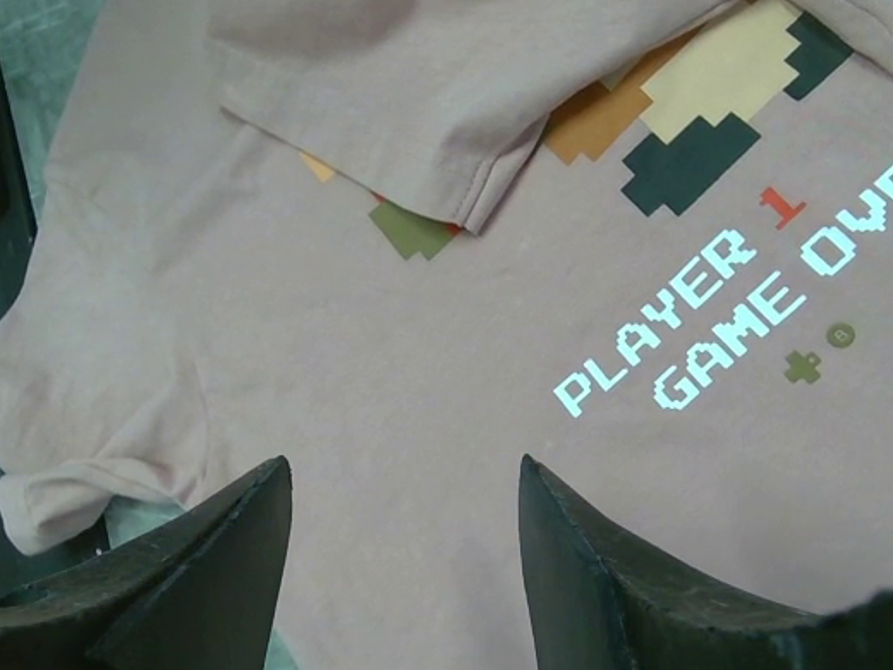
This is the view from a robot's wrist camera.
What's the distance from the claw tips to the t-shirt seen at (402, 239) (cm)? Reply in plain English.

14.7 cm away.

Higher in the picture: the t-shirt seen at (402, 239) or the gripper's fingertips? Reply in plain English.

In the picture, the t-shirt seen at (402, 239) appears higher than the gripper's fingertips.

